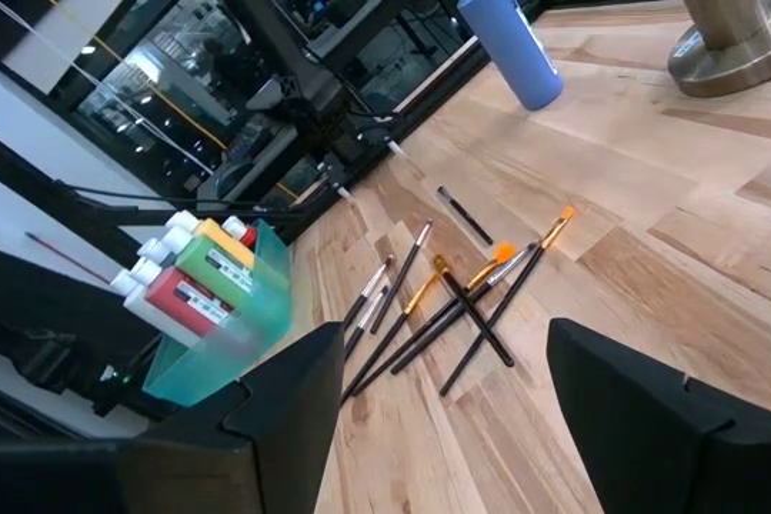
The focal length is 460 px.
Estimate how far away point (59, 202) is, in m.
0.652
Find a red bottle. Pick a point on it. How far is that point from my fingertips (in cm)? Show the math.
Where the fingertips would meet: pixel (455, 335), depth ~ 10.9 cm
Red bottle: pixel (177, 294), depth ~ 50.4 cm
Ahead = object depth - fingertip depth = 50.4 - 10.9 = 39.5 cm
Right of the fingertips ~ -26.6 cm
Down from the fingertips ~ 2.3 cm
Total distance = sqrt(ahead**2 + right**2 + down**2) = sqrt(39.5**2 + (-26.6)**2 + 2.3**2) = 47.7 cm
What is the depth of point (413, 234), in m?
0.503
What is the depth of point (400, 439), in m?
0.317
